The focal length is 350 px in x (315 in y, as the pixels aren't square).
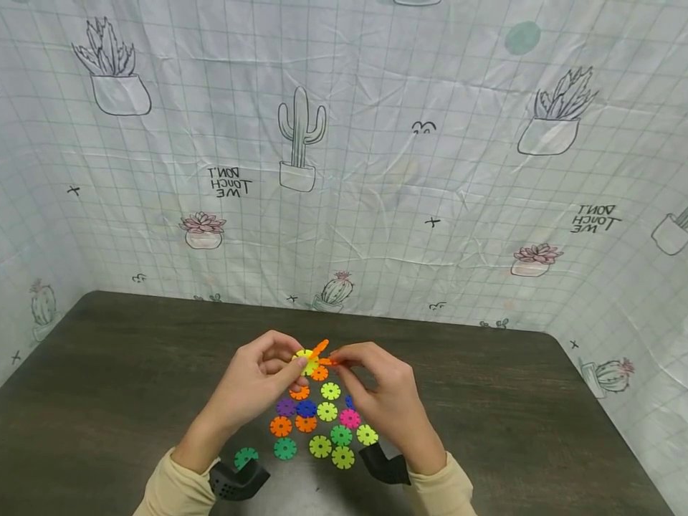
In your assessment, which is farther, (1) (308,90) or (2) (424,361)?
(2) (424,361)

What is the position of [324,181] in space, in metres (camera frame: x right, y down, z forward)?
(-0.032, -0.134, 0.549)

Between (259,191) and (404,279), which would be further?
(404,279)

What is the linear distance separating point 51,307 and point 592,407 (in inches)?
38.69

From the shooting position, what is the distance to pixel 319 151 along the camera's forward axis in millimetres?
514

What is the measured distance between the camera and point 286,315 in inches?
28.18

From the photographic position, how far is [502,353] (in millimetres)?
710

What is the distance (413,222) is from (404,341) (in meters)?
0.268

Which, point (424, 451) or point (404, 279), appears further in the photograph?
point (404, 279)

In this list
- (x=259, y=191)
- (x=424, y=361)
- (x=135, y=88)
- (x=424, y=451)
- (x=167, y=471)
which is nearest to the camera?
(x=167, y=471)

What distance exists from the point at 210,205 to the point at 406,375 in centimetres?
43.4

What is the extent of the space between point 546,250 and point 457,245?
15.9 cm

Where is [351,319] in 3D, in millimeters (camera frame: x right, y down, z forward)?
(15, 144, 735)

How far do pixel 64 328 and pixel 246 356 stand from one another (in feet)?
1.542

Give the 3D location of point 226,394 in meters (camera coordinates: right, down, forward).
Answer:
(-0.119, 0.154, 0.343)

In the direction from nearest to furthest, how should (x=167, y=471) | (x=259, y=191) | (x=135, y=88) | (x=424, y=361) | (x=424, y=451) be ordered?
1. (x=167, y=471)
2. (x=424, y=451)
3. (x=135, y=88)
4. (x=259, y=191)
5. (x=424, y=361)

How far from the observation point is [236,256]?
25.64 inches

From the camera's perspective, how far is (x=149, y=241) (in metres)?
0.615

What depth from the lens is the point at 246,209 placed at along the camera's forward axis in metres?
0.590

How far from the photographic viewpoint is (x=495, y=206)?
0.587 metres

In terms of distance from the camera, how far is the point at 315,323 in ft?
2.326

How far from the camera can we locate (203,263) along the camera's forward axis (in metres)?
0.648

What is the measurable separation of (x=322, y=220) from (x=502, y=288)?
0.386 metres
